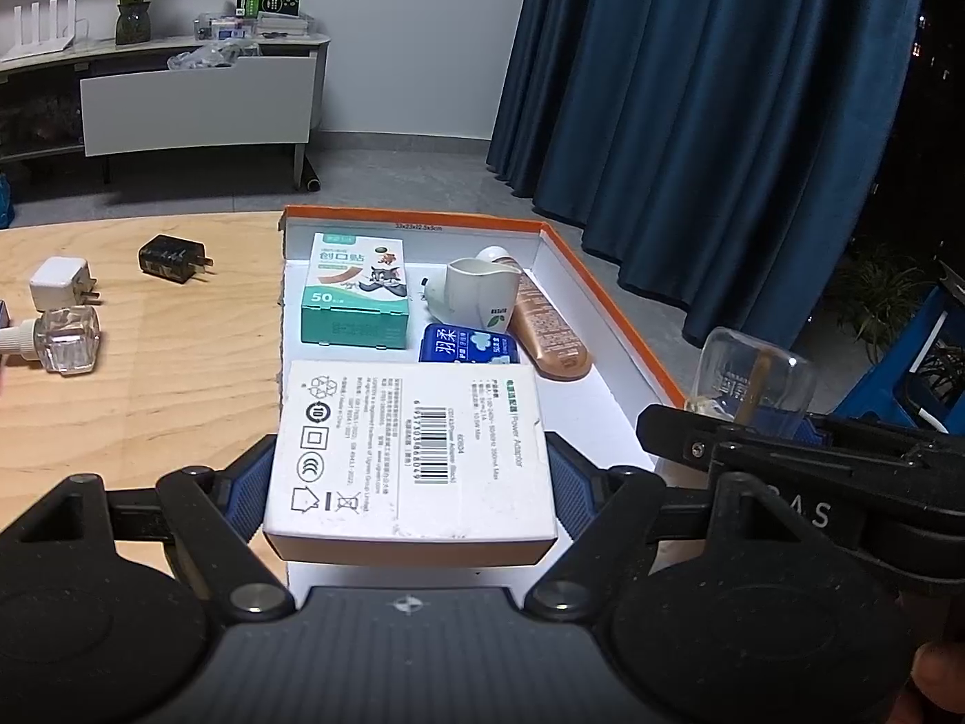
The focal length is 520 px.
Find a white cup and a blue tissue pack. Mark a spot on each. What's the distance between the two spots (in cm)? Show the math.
White cup: pixel (480, 287), depth ~ 33.0 cm
Blue tissue pack: pixel (466, 345), depth ~ 31.5 cm
Difference across the image ~ 3.9 cm
Depth difference = 33.0 - 31.5 = 1.5 cm
Total distance = sqrt(difference across the image**2 + depth difference**2) = sqrt(3.9**2 + 1.5**2) = 4.2 cm
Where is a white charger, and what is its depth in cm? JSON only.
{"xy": [59, 283], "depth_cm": 31.3}
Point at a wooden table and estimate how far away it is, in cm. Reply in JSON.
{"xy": [69, 442], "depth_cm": 24.3}
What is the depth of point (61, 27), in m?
1.128
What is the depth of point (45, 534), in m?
0.069
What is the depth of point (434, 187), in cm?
166.4
